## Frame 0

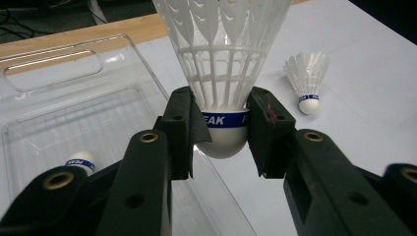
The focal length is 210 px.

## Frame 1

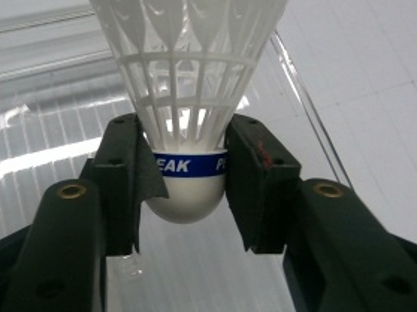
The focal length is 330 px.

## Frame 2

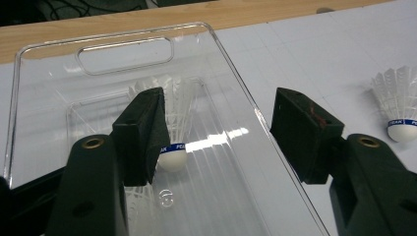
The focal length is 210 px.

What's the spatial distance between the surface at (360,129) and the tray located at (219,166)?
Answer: ~17.7cm
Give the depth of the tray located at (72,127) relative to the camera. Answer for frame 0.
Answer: ~24.3cm
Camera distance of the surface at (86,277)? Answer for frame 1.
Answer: ~5.1cm
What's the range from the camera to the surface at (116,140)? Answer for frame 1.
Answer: ~9.2cm
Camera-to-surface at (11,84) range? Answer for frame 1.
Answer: ~17.8cm
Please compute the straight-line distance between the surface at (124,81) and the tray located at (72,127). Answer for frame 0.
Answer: ~8.7cm
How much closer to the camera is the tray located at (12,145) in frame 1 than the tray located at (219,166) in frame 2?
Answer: 4.1cm
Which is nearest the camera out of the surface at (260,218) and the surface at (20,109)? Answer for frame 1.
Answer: The surface at (260,218)
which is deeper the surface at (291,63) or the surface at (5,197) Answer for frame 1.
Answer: The surface at (291,63)
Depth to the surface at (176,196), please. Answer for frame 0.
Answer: ~21.4cm
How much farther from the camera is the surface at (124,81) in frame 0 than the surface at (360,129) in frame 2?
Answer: 4.1cm
